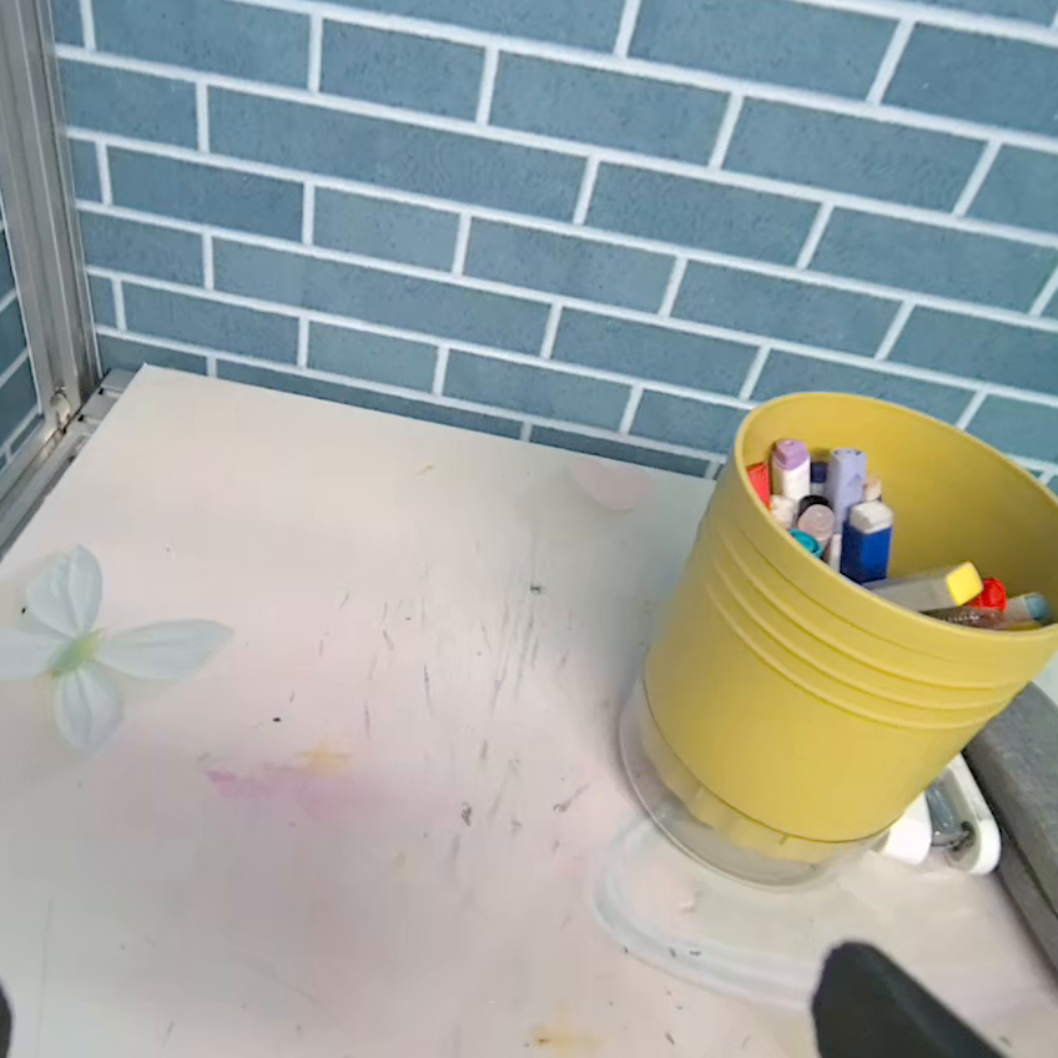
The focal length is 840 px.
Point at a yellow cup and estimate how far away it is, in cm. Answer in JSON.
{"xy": [812, 693], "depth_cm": 26.6}
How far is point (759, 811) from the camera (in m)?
0.306
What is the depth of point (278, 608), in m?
0.420
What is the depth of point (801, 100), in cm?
40.6
